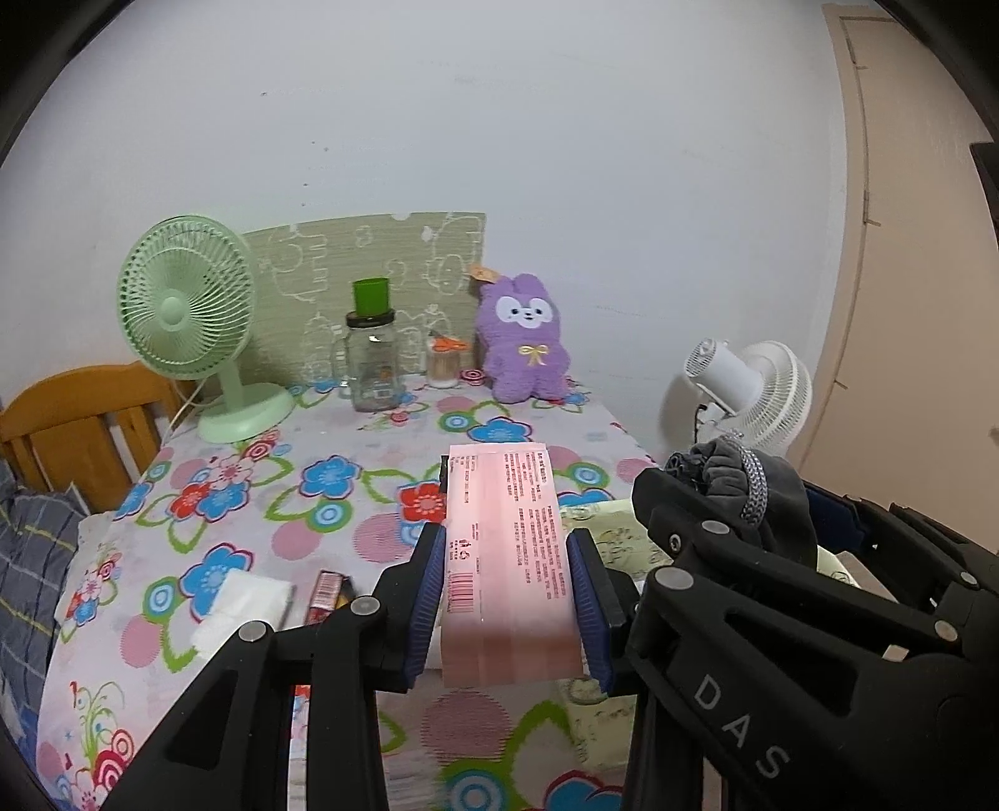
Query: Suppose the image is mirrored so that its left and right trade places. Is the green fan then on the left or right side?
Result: right
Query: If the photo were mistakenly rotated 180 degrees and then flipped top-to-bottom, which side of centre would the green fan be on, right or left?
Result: right
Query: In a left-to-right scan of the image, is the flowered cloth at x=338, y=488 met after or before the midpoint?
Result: before
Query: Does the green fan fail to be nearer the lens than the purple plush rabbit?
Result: no
